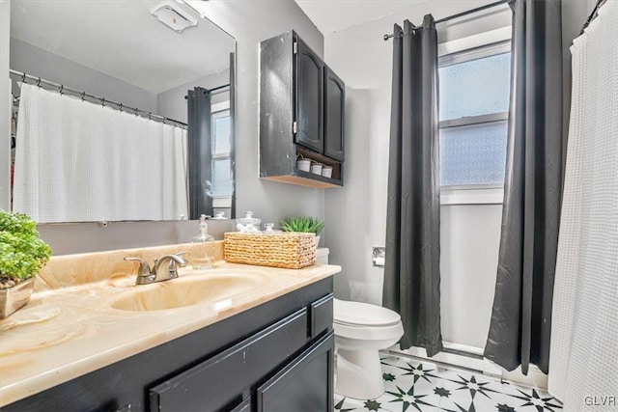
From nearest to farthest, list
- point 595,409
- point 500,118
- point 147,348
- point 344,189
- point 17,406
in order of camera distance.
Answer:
point 17,406 → point 147,348 → point 595,409 → point 500,118 → point 344,189

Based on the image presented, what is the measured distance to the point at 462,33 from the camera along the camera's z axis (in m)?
1.93

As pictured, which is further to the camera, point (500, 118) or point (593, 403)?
point (500, 118)

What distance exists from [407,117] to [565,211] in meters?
0.98

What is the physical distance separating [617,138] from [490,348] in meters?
1.23

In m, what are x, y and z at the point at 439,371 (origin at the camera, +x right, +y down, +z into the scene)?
(0.83, 1.05, 1.88)

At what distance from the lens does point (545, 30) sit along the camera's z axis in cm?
162

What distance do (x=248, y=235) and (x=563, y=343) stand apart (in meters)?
1.57

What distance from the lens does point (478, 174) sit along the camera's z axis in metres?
1.91

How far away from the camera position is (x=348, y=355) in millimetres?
1625

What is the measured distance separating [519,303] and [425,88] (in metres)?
1.38

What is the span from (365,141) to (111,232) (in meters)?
1.75

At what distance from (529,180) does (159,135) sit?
1829mm

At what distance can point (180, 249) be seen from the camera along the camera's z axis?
117 cm

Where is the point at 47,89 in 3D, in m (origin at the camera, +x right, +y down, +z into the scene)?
(-0.77, -0.34, 0.87)

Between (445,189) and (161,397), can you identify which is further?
(445,189)

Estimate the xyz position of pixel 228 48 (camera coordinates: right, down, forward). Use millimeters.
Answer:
(-404, -789, 1488)

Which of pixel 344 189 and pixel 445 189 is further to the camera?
pixel 344 189

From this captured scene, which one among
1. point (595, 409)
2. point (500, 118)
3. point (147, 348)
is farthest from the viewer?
point (500, 118)

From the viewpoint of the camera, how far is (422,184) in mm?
1908

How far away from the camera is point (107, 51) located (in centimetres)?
100

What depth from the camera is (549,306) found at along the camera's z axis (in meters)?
1.57

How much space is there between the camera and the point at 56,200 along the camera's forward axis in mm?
874
